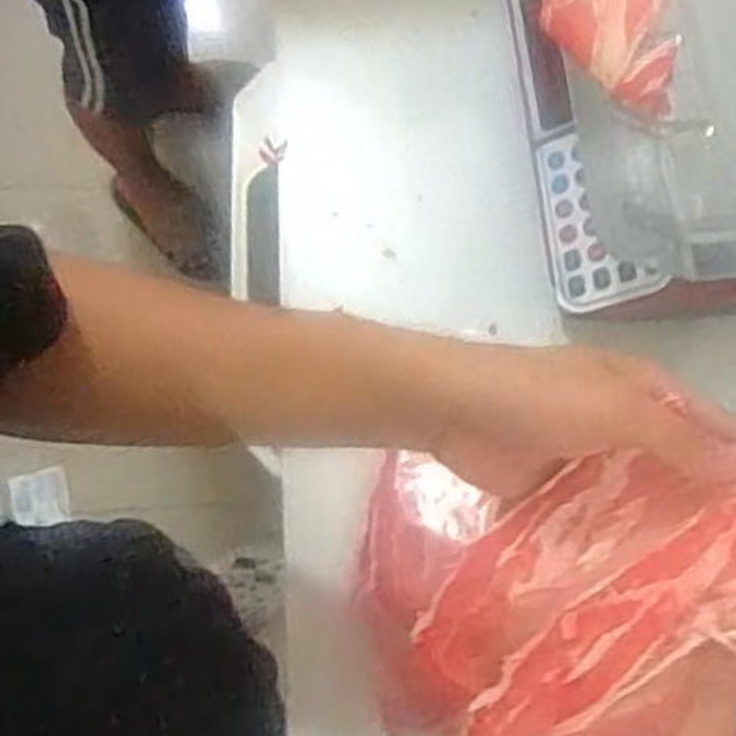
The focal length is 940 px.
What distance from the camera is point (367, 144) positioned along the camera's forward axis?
696mm

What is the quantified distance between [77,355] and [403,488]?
222 millimetres

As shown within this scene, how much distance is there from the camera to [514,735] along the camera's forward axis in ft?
1.360

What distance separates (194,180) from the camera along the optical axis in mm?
1636

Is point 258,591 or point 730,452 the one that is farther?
point 258,591

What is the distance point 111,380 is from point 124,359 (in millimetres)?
15

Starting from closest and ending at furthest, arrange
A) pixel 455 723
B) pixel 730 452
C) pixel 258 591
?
pixel 730 452, pixel 455 723, pixel 258 591

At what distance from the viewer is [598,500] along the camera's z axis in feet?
1.359

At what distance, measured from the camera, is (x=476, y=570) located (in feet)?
1.420

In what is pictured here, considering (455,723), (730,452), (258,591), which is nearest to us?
(730,452)

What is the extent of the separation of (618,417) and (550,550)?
7.4cm

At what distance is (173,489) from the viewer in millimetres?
1621

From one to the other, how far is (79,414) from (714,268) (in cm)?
36.7

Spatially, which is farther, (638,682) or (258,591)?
(258,591)

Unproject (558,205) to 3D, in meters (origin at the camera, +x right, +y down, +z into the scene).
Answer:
(0.132, -0.114, 0.632)

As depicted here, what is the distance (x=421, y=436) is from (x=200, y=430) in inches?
4.46

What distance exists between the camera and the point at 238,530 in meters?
1.575

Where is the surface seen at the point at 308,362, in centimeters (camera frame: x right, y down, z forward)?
(-2.6, -0.4, 42.1)

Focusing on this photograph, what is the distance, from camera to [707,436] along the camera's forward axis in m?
0.399

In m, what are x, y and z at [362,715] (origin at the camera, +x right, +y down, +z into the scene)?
(-0.001, 0.202, 0.588)

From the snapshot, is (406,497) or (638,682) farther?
(406,497)

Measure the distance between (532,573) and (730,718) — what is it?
0.316 feet

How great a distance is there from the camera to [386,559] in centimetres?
59.1
